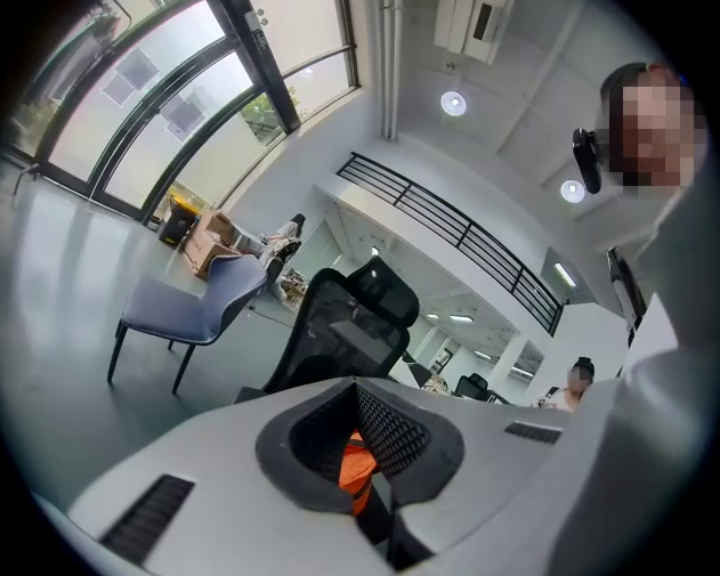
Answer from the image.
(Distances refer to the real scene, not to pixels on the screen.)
Distance, the spot at pixel (466, 260) to the spot at pixel (463, 142)? Reply in plain English. Answer: The distance from the spot at pixel (466, 260) to the spot at pixel (463, 142) is 3.4 m.
Give me the range from the camera to the spot at pixel (487, 235). Reply in plain English. Answer: The estimated depth of the spot at pixel (487, 235) from the camera is 3.1 m.
Compute the depth of the spot at pixel (330, 143) in camera coordinates. Reply in plain English. Answer: In camera coordinates, the spot at pixel (330, 143) has a depth of 2.8 m.
Work out how far the spot at pixel (466, 260) is from the camera's viewpoint. Reply in plain English. Answer: Measured from the camera, the spot at pixel (466, 260) is 2.9 m away.
In this picture, how far from the camera is the spot at pixel (270, 197)? Reply in plain English. Answer: The spot at pixel (270, 197) sits 2.7 m from the camera.
Which of the spot at pixel (463, 142) and the spot at pixel (269, 343) is the camera farther from? Reply in plain English. Answer: Between the spot at pixel (463, 142) and the spot at pixel (269, 343), the one lying at greater depth is the spot at pixel (463, 142).
How far back from the lens is the spot at pixel (372, 227)? Reply in plain English. Answer: Along the camera's viewing axis, the spot at pixel (372, 227) is 4.2 m out.
